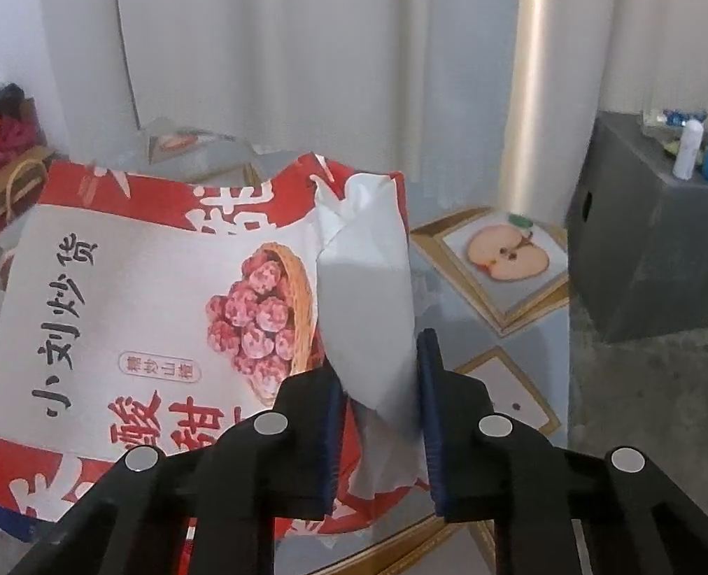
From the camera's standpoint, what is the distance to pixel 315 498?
0.219ft

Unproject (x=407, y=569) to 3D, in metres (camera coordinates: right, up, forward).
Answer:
(0.022, -0.133, 0.170)

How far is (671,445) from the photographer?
22.95 inches

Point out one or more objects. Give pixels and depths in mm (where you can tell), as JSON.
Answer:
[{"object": "red-and-white snack bag", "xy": [132, 311]}, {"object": "grey box", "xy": [685, 255], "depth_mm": 616}]

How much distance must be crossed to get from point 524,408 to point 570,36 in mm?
759

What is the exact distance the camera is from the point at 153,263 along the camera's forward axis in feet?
0.584

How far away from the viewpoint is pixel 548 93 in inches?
28.99

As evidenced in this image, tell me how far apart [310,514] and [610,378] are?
824 mm

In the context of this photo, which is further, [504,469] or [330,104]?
[330,104]

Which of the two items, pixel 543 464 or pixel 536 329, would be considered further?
pixel 536 329

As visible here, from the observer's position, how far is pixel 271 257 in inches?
7.31

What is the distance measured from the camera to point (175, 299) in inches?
6.92

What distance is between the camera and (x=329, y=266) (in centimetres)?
9.8

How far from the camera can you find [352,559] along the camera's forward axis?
0.175 meters

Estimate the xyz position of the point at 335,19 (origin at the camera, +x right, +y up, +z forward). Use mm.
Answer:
(-53, 611, 853)

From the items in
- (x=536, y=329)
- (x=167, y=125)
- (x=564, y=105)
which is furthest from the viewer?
(x=564, y=105)

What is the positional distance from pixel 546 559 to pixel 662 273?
80.9 centimetres

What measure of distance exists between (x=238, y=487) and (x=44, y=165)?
123.0 cm
